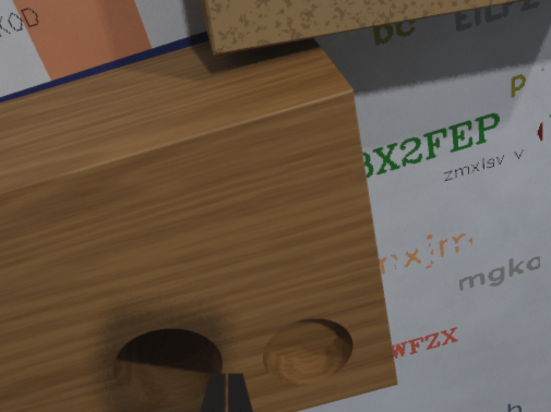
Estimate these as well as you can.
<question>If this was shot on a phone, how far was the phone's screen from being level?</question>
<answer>34°</answer>
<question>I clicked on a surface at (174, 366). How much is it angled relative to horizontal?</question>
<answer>90°</answer>
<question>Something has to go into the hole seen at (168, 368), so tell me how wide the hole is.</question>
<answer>3.6 centimetres</answer>
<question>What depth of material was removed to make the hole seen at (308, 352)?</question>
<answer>1.3 centimetres</answer>
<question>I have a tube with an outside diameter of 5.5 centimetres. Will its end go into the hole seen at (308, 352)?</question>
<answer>no</answer>
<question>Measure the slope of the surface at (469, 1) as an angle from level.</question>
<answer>0°</answer>
